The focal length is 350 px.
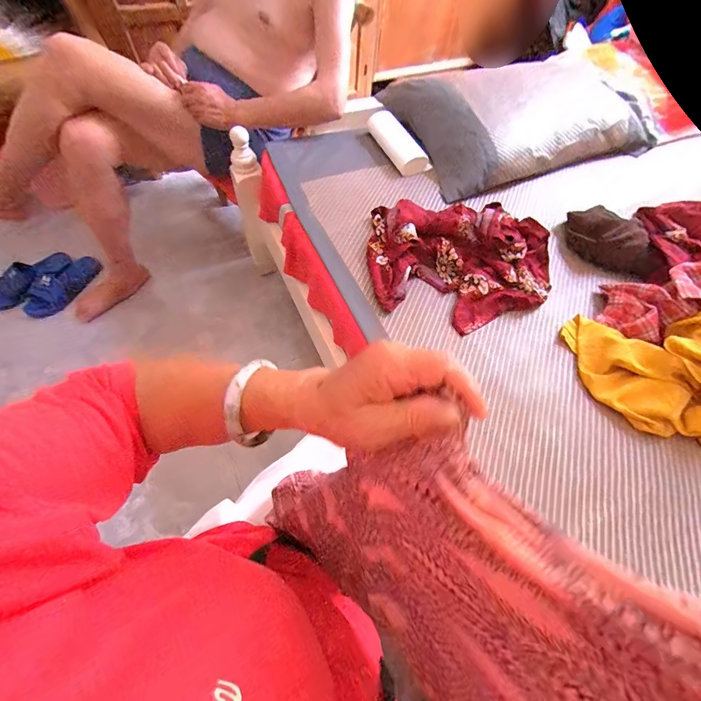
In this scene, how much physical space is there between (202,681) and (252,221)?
1.119 metres

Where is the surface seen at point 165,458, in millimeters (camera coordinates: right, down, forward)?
(-520, 304, 977)

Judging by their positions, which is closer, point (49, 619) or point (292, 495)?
point (49, 619)

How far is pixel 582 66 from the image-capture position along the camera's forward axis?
93.0cm

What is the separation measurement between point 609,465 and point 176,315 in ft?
4.121

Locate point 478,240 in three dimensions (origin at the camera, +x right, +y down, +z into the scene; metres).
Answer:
(0.249, -0.214, 0.674)

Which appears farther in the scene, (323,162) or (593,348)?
(323,162)

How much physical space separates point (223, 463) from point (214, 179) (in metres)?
0.880

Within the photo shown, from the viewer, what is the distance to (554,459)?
0.526m

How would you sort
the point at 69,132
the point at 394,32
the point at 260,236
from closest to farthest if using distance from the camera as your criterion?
1. the point at 69,132
2. the point at 260,236
3. the point at 394,32

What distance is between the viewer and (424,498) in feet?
0.725

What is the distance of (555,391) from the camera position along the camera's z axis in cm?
58.5

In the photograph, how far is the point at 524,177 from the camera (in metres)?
0.823

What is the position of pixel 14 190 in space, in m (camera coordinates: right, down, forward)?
(-0.908, -0.431, 0.937)

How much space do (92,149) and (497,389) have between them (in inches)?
41.75

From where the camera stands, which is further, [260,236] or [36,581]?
[260,236]

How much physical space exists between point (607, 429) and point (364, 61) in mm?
1506

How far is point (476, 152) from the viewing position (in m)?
0.764

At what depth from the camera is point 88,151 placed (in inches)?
33.29

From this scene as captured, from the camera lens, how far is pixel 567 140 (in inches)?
31.57

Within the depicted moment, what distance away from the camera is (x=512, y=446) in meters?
0.532

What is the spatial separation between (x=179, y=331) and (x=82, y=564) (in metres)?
1.151

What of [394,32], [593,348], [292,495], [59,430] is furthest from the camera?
[394,32]
